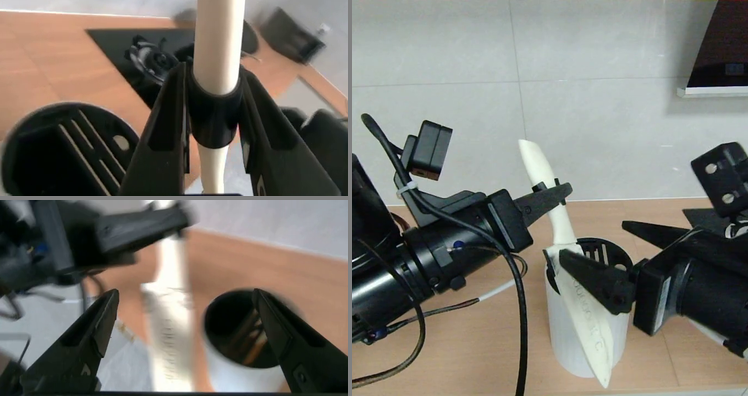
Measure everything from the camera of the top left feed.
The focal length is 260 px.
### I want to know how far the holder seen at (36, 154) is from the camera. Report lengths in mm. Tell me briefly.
The holder seen at (36, 154) sits 239 millimetres from the camera.

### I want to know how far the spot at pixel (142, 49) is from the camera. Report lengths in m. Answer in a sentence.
The range from the camera to the spot at pixel (142, 49) is 0.72 metres.

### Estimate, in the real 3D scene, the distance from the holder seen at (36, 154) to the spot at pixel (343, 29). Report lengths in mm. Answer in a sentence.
The distance separating the holder seen at (36, 154) and the spot at pixel (343, 29) is roughly 1814 millimetres.

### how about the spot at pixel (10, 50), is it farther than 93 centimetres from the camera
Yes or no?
no

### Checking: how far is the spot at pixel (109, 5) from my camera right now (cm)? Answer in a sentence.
The spot at pixel (109, 5) lies at roughly 77 centimetres from the camera.

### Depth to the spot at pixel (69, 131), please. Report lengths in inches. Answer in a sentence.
The range from the camera to the spot at pixel (69, 131) is 11 inches.

